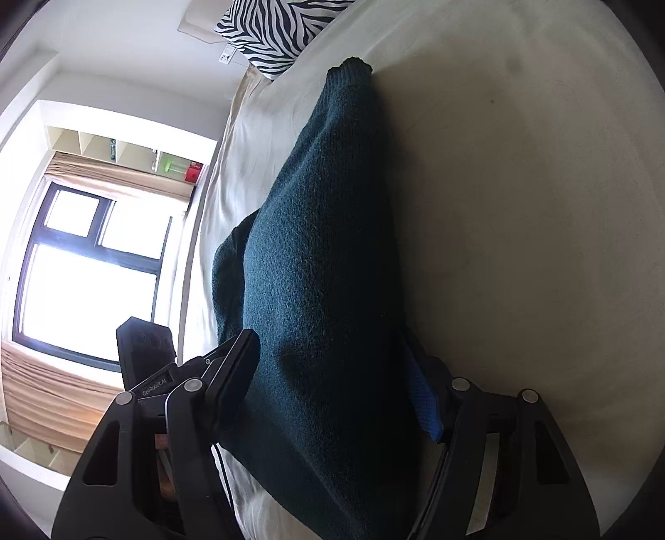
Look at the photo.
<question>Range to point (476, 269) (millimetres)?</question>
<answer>105 millimetres</answer>
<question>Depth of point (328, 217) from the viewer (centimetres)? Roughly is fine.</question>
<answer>12 centimetres</answer>
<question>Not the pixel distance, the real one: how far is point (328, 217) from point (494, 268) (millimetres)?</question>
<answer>81 millimetres</answer>
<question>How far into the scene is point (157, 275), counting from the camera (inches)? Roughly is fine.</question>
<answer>85 inches</answer>
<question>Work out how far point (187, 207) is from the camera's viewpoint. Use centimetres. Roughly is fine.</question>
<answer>223 centimetres</answer>
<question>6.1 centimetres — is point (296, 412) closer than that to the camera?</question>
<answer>No</answer>
